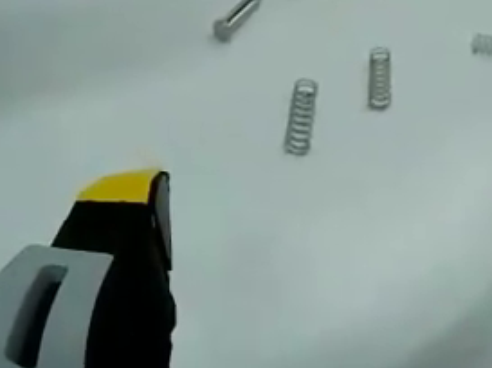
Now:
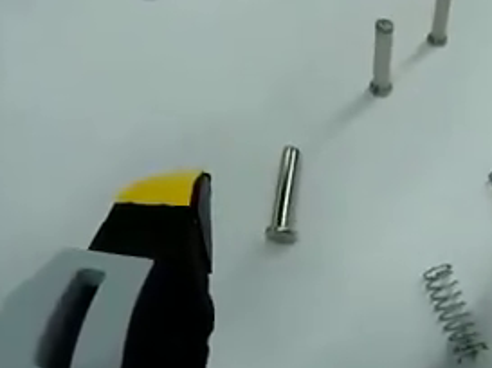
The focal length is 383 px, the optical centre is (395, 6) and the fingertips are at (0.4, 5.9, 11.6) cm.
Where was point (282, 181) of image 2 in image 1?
[241, 4]
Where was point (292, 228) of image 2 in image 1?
[233, 33]
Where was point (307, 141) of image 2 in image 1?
out of view
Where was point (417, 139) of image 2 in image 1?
[343, 22]
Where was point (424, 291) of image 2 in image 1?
[291, 96]
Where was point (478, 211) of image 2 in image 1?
[355, 73]
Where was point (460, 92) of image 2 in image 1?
[393, 11]
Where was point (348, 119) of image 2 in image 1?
out of view
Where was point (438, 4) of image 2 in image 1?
out of view
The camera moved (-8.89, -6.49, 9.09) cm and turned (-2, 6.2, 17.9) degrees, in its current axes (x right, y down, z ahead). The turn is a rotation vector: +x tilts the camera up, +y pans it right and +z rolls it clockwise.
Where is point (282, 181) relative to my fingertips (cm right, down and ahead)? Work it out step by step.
In image 1: (241, 4)
Lens distortion: too large to triangulate
Estimated depth ≈ 19.6 cm
Right of the camera ≈ -6.5 cm
Down from the camera ≈ 10.0 cm
From the fingertips = (right, down, depth) - fingertips = (-6.5, 10.0, 19.6) - (0.4, 5.9, 11.6) = (-6.9, 4.1, 8.0) cm
Between the fingers? no
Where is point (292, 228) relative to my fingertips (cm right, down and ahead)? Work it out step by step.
In image 1: (233, 33)
Lens distortion: too large to triangulate
Estimated depth ≈ 17.7 cm
Right of the camera ≈ -5.5 cm
Down from the camera ≈ 12.0 cm
From the fingertips = (right, down, depth) - fingertips = (-5.5, 12.0, 17.7) - (0.4, 5.9, 11.6) = (-5.9, 6.1, 6.1) cm
Between the fingers? no
